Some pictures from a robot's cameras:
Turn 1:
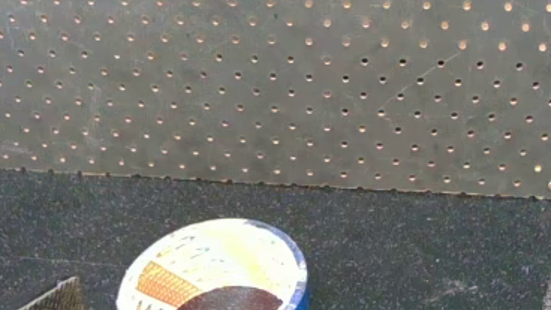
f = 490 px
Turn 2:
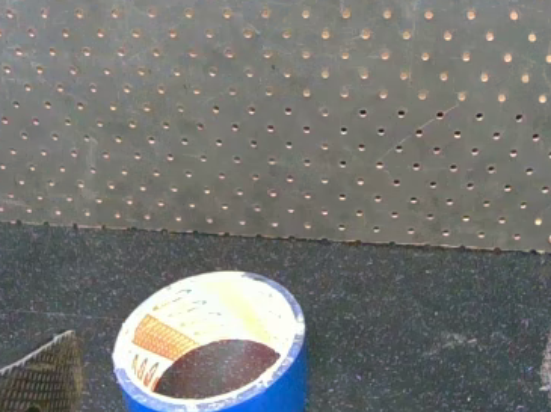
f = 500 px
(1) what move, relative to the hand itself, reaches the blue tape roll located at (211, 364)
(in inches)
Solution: left by 2.4, then down by 5.9, then forward by 4.9
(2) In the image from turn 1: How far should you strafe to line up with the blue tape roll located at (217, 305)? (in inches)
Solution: left by 2.3
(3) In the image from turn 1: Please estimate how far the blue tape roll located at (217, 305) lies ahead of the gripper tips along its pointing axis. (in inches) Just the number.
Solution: 5.0
